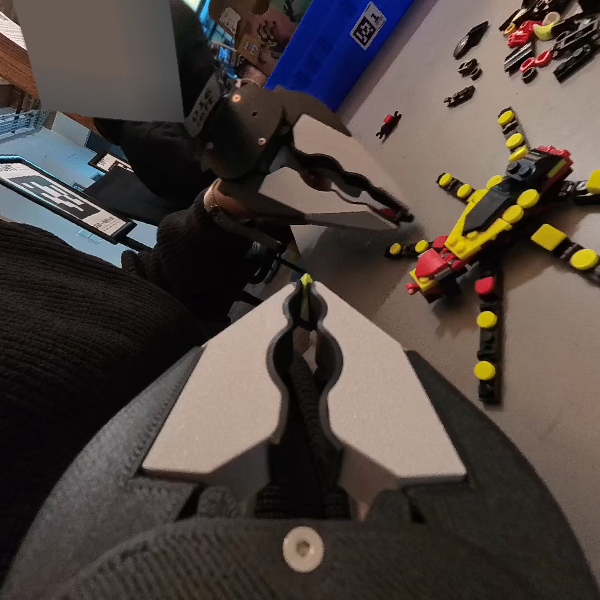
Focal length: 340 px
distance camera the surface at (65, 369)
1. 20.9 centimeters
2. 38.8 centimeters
1
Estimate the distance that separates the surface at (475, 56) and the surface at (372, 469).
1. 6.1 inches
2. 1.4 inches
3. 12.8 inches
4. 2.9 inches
3
